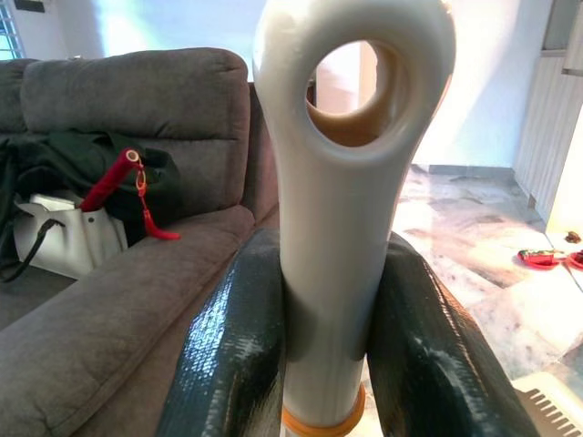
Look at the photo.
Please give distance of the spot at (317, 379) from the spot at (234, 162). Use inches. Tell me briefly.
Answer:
approx 35 inches
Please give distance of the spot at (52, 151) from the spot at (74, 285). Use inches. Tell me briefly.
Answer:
approx 13 inches
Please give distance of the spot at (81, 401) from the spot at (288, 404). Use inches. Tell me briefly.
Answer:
approx 20 inches
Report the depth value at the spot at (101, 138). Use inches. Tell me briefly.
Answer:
Looks like 35 inches.
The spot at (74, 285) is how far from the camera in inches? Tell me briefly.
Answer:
About 27 inches.
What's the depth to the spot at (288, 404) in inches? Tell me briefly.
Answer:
Approximately 4 inches.
